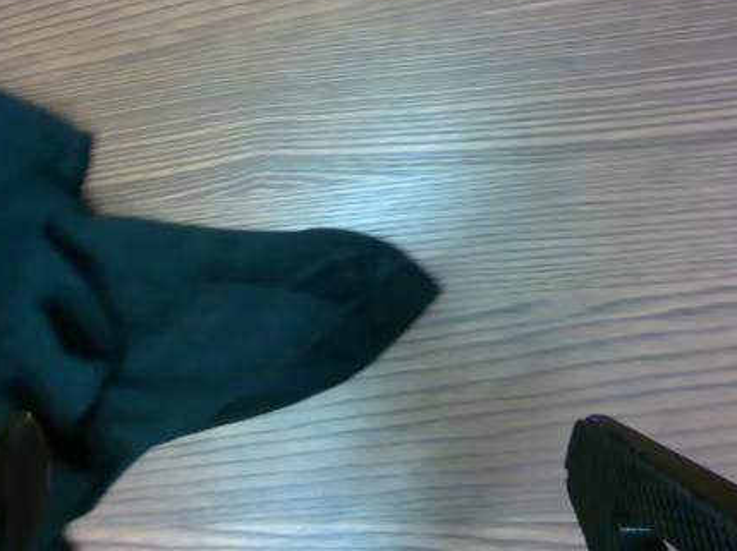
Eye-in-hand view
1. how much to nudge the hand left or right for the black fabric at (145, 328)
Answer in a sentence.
To line the gripper up with the black fabric, it needs to move 10.0cm to the left.
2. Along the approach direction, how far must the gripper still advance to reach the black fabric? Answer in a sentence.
The forward distance from the fingertips along the gripper's pointing direction to the black fabric is 21.7cm.
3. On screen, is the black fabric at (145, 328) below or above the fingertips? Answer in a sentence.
The black fabric at (145, 328) appears above the fingertips in the image.
